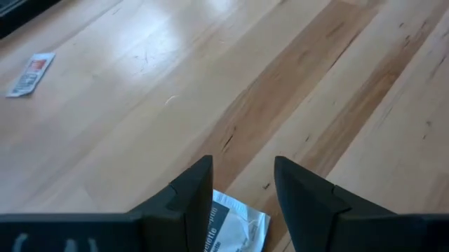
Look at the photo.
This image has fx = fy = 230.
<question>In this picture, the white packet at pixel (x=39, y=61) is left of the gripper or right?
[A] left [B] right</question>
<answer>[A] left</answer>
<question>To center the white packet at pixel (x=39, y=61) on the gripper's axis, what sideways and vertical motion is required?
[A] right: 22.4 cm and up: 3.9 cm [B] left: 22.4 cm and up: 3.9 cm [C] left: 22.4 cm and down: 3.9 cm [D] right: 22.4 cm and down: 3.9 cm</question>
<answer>[B] left: 22.4 cm and up: 3.9 cm</answer>
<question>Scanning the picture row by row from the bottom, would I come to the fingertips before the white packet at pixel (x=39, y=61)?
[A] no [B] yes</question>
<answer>[B] yes</answer>
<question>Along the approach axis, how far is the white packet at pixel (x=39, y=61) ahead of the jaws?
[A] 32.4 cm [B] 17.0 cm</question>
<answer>[B] 17.0 cm</answer>
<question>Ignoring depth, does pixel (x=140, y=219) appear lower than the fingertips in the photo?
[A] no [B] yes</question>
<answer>[B] yes</answer>
